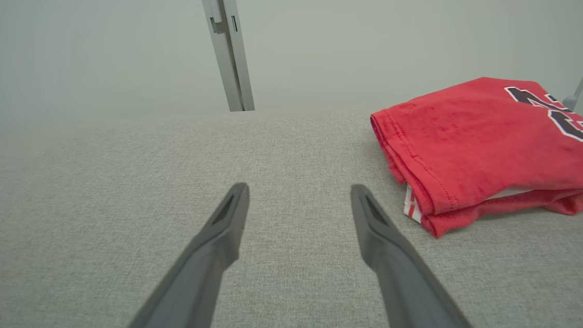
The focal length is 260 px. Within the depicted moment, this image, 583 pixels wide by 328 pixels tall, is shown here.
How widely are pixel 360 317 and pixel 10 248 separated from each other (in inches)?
12.84

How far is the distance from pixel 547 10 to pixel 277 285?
90.7 cm

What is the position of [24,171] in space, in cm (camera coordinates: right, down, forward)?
(-38.0, 1.1, 34.4)

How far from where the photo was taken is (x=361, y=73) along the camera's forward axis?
712mm

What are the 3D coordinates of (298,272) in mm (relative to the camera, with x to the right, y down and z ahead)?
(5, 82, 190)

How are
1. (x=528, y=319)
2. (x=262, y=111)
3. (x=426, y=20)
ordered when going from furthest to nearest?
(x=426, y=20) > (x=262, y=111) > (x=528, y=319)

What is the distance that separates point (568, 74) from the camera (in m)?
0.686

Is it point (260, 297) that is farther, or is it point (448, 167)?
point (448, 167)

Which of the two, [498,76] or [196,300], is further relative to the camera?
[498,76]

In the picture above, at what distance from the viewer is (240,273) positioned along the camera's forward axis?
19.3 cm

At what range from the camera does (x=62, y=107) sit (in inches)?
30.87

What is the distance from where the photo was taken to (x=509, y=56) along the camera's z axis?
2.208 ft

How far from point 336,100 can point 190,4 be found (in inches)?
17.78

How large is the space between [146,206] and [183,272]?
22.7 cm

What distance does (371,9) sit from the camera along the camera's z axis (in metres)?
0.632

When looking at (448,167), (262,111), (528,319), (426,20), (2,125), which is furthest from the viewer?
(2,125)

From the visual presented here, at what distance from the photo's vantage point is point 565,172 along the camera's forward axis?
0.646 ft

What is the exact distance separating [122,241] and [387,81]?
71.6cm

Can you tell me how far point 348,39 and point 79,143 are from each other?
63.0 cm

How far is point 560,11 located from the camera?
23.94 inches

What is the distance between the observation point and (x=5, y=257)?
0.734 ft

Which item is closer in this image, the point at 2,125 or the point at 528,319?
the point at 528,319

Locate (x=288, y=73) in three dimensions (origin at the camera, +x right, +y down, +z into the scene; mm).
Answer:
(-8, -252, 721)
